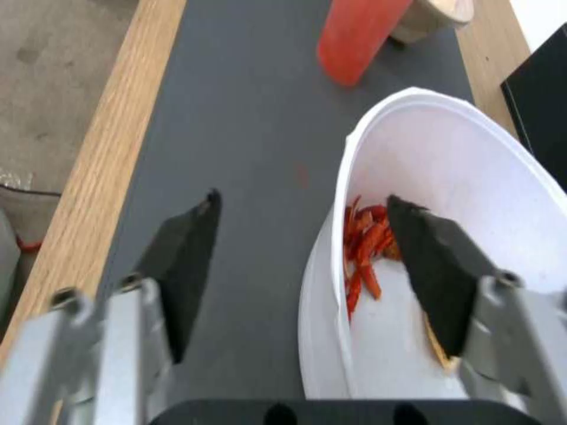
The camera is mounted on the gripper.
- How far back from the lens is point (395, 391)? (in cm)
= 21.7
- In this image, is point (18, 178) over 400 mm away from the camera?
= Yes
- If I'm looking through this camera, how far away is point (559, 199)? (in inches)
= 8.0
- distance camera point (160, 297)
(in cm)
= 8.0
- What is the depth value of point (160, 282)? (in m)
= 0.080
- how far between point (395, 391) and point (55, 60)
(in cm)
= 123.7
